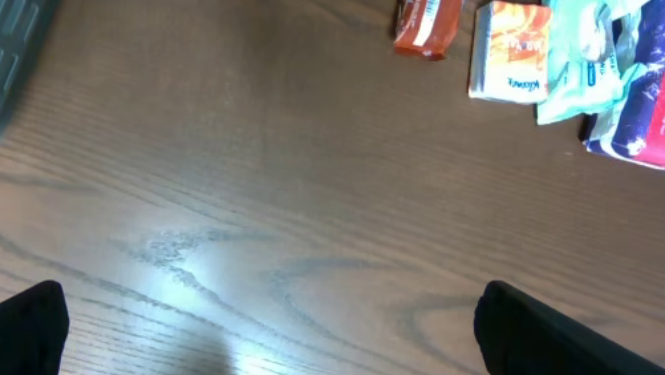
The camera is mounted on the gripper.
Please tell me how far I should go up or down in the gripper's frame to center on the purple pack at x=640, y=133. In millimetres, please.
down 50 mm
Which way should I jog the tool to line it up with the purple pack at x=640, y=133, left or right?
right
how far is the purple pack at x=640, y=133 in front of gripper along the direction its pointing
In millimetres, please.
210 mm
